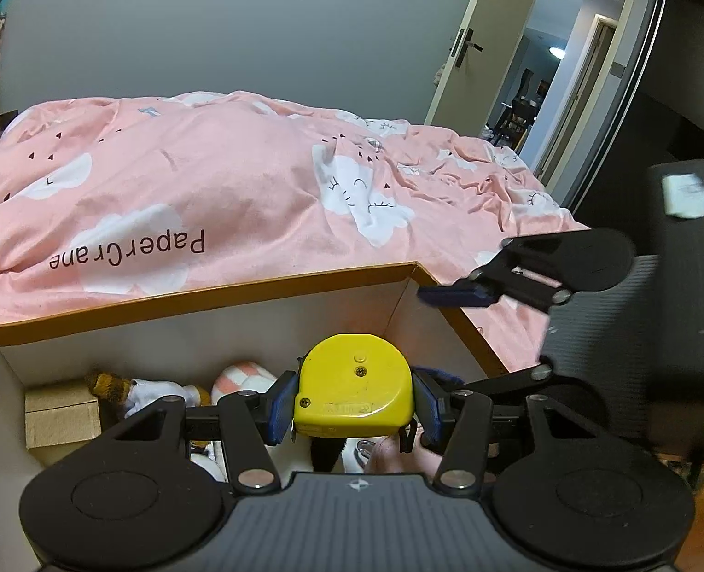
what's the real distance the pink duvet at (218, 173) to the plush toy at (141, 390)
Around 24.4 centimeters

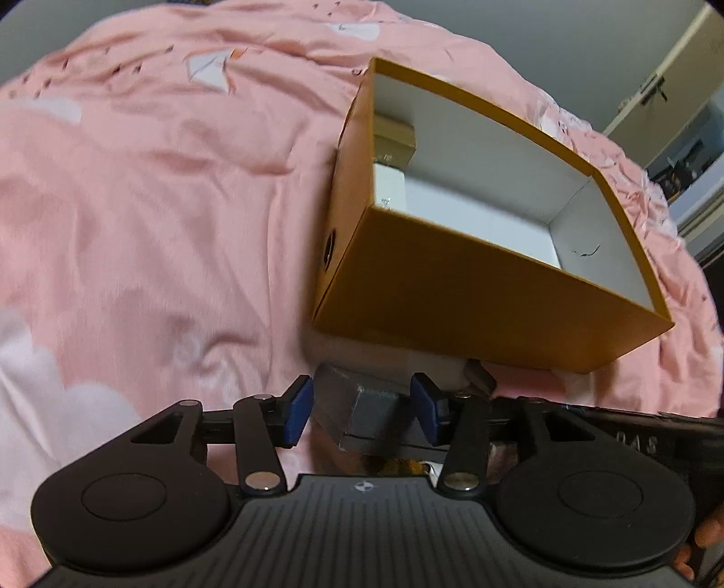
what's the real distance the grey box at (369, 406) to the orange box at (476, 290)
Around 8.8 centimeters

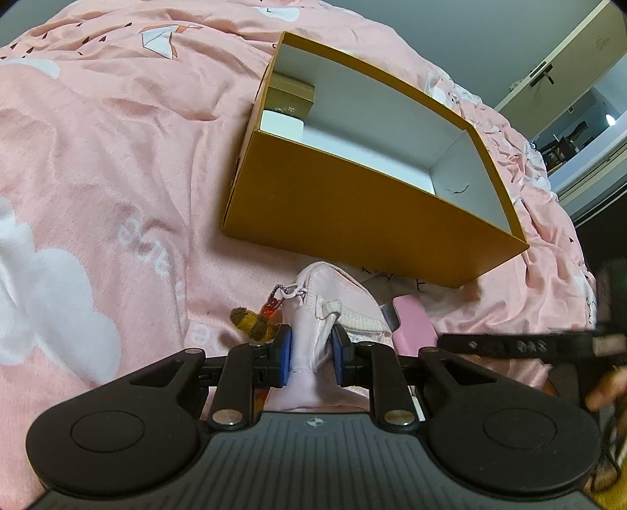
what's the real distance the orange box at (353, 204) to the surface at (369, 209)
Around 1.5 centimeters

